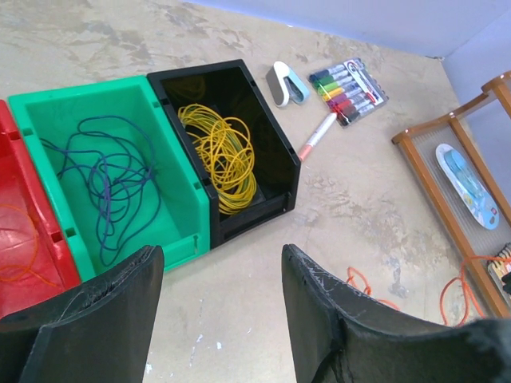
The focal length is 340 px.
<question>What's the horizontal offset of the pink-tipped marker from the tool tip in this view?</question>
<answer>Something like 5.4 in right.</answer>
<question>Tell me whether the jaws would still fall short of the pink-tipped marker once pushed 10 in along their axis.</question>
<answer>yes</answer>
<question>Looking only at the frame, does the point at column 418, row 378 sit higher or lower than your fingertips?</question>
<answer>The point at column 418, row 378 is lower in the frame.</answer>
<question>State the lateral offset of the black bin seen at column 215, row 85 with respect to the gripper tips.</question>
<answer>Best guess: 0.8 in left.</answer>
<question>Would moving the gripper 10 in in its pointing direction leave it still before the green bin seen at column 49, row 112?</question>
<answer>no</answer>
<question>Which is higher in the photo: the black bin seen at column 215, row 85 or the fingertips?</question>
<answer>In the photo, the black bin seen at column 215, row 85 appears higher than the fingertips.</answer>
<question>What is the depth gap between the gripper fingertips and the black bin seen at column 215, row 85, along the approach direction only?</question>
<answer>11.3 in along the approach axis.</answer>
